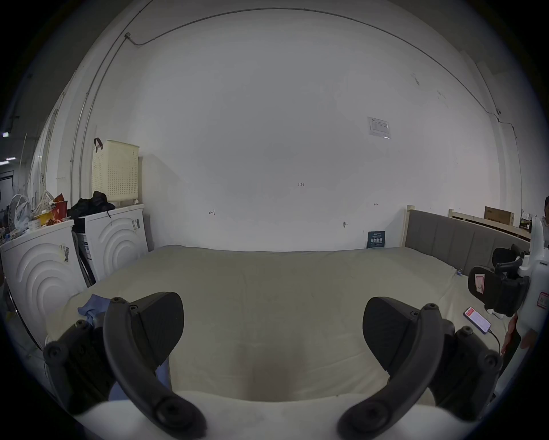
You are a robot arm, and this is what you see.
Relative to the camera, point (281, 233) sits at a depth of 1143 mm.
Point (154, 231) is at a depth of 1160 mm.
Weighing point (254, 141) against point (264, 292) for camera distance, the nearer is point (264, 292).
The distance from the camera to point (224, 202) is 1113 mm.
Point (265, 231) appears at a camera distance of 1143 mm.
